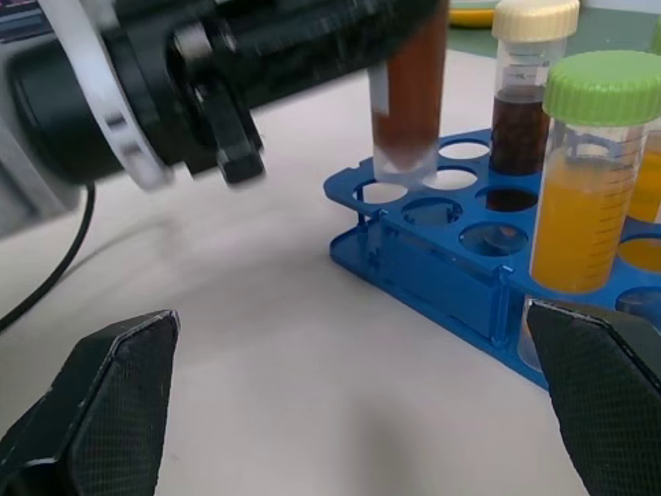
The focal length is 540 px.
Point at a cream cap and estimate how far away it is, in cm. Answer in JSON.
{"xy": [534, 18], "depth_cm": 21.9}
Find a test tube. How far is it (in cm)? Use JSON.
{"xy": [409, 81], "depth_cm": 21.7}
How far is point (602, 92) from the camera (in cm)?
14.8
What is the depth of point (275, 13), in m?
0.153
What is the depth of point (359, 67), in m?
0.174
